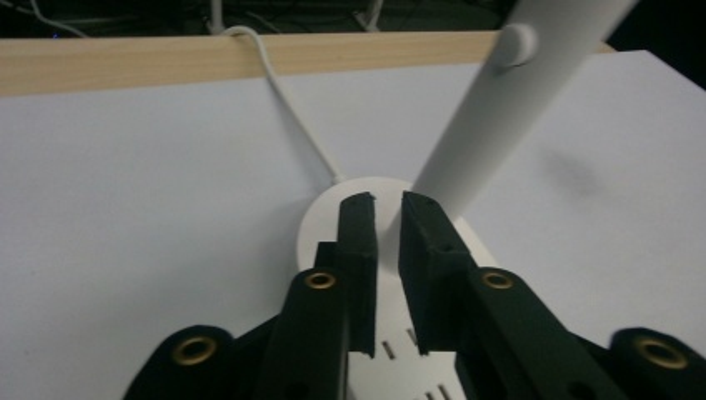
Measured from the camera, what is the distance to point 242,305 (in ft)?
0.570

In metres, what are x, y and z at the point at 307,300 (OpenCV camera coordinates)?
(-0.008, 0.018, 0.064)

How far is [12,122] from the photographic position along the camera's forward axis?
20.4 centimetres

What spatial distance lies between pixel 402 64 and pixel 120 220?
0.304 meters

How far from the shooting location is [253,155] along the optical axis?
231 millimetres

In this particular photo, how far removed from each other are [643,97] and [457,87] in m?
0.271

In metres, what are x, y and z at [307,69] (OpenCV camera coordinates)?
(-0.043, -0.122, 0.335)

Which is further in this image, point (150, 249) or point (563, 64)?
point (150, 249)

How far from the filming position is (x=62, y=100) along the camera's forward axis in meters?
0.222

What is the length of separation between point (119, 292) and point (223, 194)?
71 millimetres

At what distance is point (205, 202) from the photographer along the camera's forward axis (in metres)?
0.202

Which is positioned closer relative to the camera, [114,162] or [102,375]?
[102,375]

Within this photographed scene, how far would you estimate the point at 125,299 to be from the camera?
0.163 meters

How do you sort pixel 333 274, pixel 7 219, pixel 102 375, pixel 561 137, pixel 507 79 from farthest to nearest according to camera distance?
pixel 561 137 → pixel 7 219 → pixel 102 375 → pixel 507 79 → pixel 333 274

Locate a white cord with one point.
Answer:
[287,104]

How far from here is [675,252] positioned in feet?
0.914

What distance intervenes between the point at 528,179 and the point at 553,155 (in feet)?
0.168

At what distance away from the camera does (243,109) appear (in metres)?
0.254
